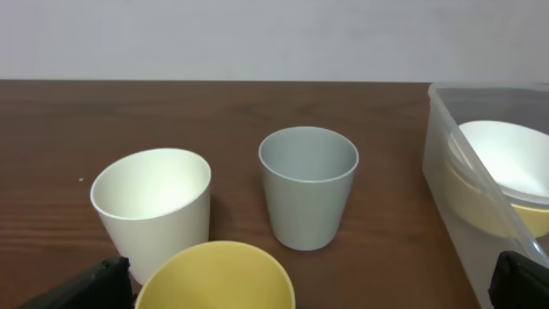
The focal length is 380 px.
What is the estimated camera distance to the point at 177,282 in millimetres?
214

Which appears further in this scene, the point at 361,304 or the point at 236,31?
the point at 236,31

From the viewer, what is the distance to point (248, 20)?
54.2cm

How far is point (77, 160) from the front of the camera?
42.7 cm

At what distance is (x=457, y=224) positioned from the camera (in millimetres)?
299

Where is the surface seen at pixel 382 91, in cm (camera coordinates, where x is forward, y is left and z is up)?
(57.6, -17.0, 9.9)

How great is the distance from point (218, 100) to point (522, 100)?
38.1 centimetres

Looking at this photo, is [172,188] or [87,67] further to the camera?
[87,67]

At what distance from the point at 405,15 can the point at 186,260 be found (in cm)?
47.6

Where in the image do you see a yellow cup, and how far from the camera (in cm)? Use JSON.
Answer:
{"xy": [215, 296], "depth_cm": 23.2}

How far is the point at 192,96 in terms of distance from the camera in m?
0.559

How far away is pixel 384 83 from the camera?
1.964 feet

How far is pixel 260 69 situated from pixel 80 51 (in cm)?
26.8

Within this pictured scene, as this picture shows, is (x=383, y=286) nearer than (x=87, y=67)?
Yes

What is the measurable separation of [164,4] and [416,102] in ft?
1.275

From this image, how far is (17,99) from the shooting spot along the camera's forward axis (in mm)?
551

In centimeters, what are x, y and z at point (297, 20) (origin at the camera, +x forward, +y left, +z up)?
(54.0, -3.4, 19.5)

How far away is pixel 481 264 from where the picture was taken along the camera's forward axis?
0.850ft
